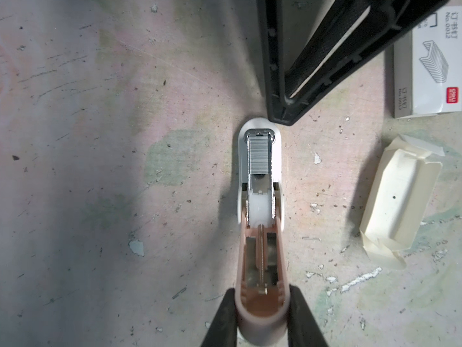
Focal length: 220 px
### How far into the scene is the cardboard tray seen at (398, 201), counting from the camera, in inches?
5.9 in

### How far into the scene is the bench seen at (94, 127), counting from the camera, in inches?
5.5 in

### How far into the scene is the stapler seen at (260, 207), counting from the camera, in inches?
5.1 in

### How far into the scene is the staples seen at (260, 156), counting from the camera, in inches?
5.3 in

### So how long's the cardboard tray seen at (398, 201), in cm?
7.8 cm

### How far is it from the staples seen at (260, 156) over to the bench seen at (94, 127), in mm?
109 mm

